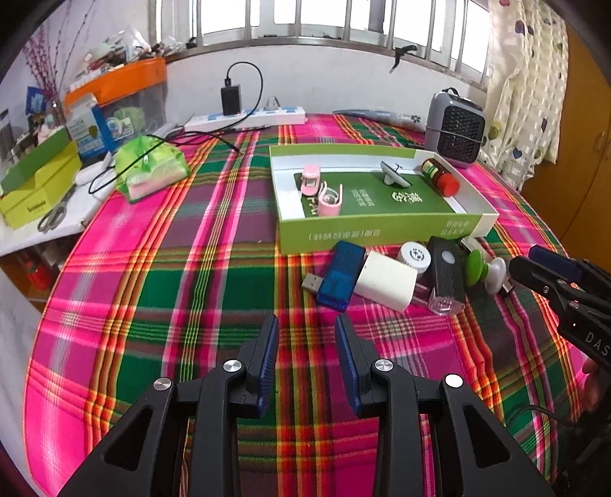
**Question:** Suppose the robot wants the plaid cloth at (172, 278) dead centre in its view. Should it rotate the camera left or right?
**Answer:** left

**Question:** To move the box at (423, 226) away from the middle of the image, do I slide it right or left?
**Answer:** right

